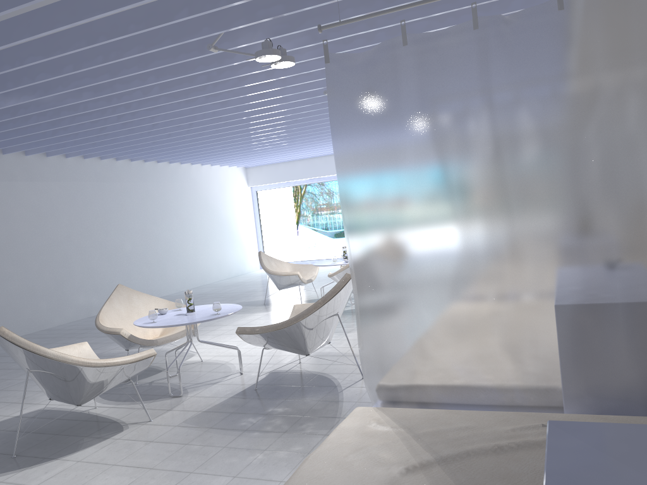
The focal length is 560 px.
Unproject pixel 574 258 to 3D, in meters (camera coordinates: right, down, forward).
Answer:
(0.91, 0.06, 2.04)

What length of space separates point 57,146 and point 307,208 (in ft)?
25.7

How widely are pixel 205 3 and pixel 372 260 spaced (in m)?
1.97

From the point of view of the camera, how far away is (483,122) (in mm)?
2121

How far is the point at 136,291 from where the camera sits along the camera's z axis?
5.20 meters

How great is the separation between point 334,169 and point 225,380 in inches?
340

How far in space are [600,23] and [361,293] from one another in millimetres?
1344

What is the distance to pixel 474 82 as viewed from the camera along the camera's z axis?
6.99 ft

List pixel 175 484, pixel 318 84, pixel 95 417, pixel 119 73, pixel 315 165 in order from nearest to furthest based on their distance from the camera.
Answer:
pixel 175 484 → pixel 95 417 → pixel 119 73 → pixel 318 84 → pixel 315 165

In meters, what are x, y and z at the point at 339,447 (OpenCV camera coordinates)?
(0.05, 0.70, 1.90)

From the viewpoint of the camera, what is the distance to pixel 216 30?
3690mm

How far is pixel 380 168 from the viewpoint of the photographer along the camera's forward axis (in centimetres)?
230

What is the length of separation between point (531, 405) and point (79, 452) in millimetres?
2492

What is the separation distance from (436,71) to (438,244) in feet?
2.23

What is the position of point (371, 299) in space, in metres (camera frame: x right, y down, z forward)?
(0.21, 0.24, 2.40)

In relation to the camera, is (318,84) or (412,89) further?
(318,84)

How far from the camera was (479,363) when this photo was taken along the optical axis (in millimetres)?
2243

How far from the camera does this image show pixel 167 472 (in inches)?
110

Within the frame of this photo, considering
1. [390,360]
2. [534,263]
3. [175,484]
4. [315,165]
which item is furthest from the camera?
[315,165]

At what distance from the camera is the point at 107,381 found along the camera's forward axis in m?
3.35

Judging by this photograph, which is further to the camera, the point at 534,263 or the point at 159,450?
the point at 159,450

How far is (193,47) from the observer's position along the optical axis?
4179mm

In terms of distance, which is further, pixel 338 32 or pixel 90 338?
pixel 90 338
